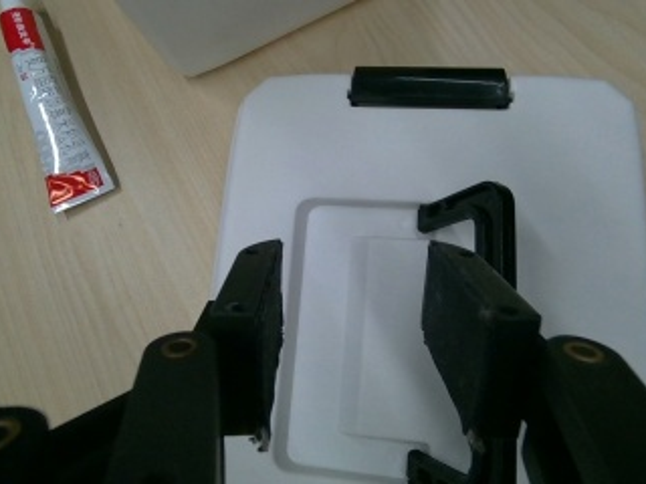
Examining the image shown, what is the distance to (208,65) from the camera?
0.749 ft

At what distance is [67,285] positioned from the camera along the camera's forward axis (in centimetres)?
22.2

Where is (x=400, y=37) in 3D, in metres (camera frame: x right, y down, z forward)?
(0.041, -0.109, 0.233)

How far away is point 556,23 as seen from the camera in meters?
0.227

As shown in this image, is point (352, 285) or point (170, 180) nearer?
point (352, 285)

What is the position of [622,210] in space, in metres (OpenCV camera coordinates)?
(0.121, -0.013, 0.180)

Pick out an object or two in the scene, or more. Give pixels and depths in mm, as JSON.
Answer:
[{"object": "white lid", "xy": [588, 202], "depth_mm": 181}]

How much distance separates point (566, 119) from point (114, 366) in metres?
0.236

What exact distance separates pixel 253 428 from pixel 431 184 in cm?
13.7

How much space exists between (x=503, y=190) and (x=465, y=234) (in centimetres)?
4.9

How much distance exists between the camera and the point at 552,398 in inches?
2.56

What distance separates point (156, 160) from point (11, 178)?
0.086m

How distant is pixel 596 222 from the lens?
180 millimetres

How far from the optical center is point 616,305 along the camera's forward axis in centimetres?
17.5

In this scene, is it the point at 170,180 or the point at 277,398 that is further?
the point at 170,180

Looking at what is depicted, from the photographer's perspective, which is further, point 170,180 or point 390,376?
point 170,180

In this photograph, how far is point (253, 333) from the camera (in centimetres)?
7.4

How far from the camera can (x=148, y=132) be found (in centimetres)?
23.6
